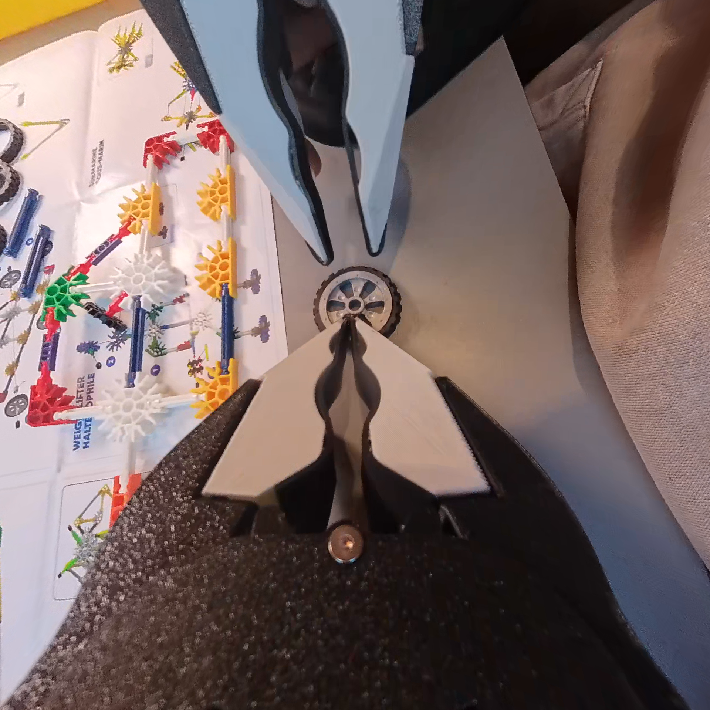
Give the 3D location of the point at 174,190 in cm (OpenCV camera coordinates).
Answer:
(-12.4, -11.2, 20.4)

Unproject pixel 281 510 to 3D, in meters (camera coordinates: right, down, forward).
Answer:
(-0.016, 0.033, 0.064)

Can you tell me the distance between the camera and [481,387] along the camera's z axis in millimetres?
140

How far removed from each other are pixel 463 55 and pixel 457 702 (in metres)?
0.263

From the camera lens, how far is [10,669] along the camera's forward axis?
5.82 inches

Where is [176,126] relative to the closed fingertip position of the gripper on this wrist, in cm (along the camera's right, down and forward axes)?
(-13.0, -15.2, 6.5)

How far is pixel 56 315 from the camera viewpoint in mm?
176

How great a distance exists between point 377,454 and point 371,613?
0.105 ft

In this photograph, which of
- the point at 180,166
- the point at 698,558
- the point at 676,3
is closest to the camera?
the point at 698,558

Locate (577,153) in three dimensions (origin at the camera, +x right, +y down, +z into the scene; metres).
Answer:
(0.118, -0.107, 0.159)

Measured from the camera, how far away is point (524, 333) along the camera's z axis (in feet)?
0.466

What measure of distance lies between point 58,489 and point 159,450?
2.54 inches

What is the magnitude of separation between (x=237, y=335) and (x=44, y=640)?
17.8cm

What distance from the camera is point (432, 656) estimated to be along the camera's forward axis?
40 mm

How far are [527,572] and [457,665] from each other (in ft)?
0.059

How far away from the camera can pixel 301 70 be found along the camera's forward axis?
0.595 ft

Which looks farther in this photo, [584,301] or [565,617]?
[584,301]

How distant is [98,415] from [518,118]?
28.4cm

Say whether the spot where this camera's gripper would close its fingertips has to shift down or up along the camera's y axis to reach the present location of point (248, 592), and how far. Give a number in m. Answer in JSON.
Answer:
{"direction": "down", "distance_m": 0.051}

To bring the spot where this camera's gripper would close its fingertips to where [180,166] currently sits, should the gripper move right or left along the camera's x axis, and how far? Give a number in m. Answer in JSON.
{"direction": "left", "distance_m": 0.121}

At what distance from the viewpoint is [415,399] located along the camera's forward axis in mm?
89

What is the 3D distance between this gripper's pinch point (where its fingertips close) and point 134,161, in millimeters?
214

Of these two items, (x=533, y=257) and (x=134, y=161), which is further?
(x=134, y=161)

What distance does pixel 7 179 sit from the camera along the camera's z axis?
0.230m

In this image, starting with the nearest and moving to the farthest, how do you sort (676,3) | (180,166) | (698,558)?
(698,558), (676,3), (180,166)

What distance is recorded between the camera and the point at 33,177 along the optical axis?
0.235 m

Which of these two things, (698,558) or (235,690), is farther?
(698,558)
